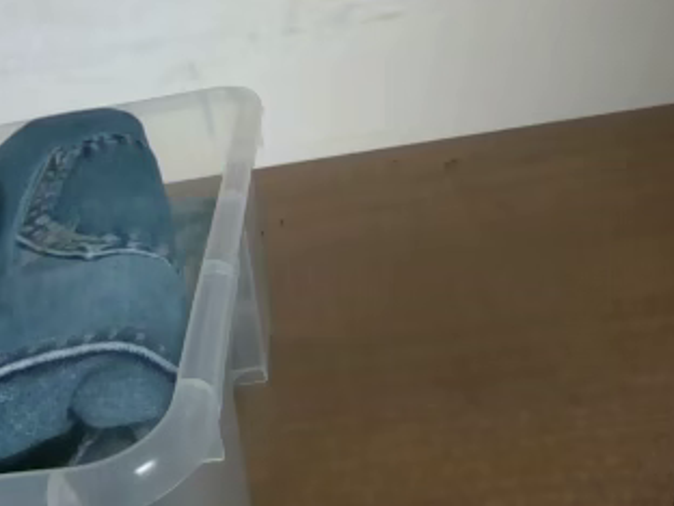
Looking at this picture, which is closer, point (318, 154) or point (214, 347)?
point (214, 347)

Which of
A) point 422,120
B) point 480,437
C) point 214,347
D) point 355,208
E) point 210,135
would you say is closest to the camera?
point 214,347

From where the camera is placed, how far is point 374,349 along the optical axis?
39.2 cm

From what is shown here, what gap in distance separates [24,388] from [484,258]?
12.63 inches

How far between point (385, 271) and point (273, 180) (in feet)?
0.606

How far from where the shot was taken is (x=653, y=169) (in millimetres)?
528

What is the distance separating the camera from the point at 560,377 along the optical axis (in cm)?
35.5

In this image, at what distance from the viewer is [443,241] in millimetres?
480

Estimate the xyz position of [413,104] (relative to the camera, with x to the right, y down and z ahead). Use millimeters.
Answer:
(65, -129, 615)

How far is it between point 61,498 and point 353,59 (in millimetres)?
489

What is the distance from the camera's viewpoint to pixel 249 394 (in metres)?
0.373

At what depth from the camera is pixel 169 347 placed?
7.90 inches

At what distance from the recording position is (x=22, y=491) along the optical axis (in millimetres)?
162

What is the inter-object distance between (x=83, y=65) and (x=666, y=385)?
1.611 feet

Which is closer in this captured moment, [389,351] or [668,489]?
[668,489]

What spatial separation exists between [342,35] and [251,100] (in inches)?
9.44

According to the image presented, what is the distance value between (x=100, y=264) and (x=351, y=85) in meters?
0.408

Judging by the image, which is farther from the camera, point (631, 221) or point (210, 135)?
point (631, 221)

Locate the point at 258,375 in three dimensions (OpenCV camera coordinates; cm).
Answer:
(-4.4, 6.6, 38.1)

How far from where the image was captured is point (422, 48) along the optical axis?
0.591m

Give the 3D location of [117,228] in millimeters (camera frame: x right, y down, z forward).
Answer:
(-83, -9, 260)

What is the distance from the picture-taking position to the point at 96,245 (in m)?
0.247

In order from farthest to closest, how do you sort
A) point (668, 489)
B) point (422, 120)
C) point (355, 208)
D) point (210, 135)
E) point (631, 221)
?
point (422, 120) > point (355, 208) > point (631, 221) > point (210, 135) > point (668, 489)
